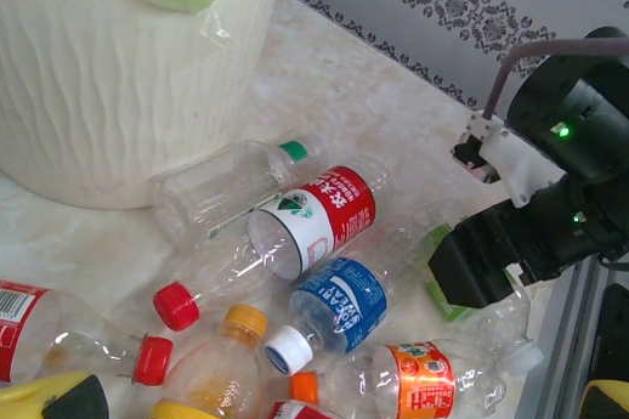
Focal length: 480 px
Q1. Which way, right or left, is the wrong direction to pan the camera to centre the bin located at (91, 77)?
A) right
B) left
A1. A) right

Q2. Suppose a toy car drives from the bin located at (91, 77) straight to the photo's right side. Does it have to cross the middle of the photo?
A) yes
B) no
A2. A) yes

